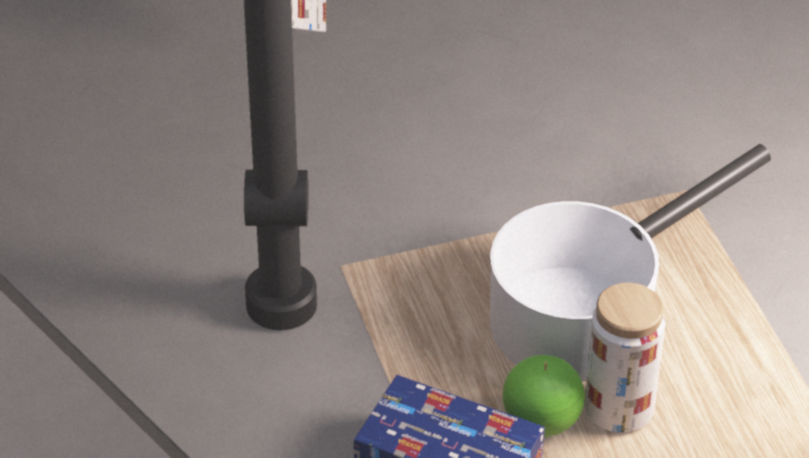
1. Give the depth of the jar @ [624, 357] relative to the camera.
Estimated at 2.10m.
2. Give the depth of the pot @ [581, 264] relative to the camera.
Estimated at 2.34m.
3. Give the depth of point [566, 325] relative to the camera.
Estimated at 2.17m.
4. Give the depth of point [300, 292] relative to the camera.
Estimated at 2.27m.
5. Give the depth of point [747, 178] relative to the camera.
Estimated at 2.45m.
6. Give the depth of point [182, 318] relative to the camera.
Estimated at 2.29m.
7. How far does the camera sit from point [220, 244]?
Roughly 2.37m from the viewpoint.
